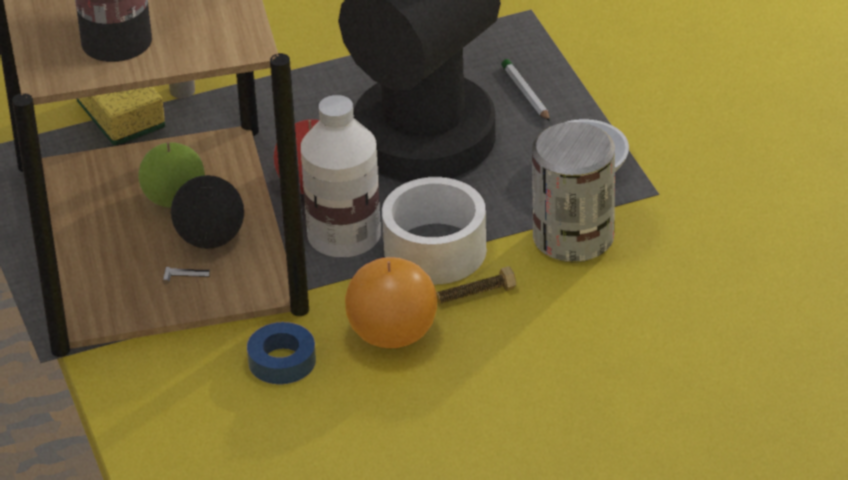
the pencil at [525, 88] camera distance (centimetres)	290
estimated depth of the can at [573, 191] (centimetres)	265
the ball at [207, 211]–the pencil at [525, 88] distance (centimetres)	38
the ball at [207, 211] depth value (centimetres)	269
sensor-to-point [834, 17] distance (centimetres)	298
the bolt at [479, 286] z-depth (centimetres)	268
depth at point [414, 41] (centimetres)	269
